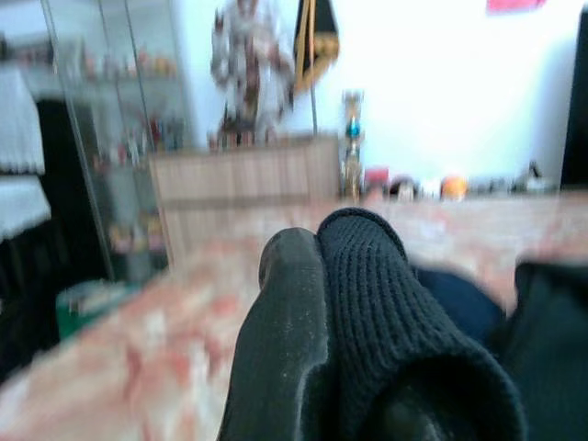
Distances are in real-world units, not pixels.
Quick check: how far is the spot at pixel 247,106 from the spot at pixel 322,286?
1382mm.
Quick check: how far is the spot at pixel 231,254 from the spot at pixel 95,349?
291mm.
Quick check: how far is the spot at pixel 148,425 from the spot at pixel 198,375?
60mm.
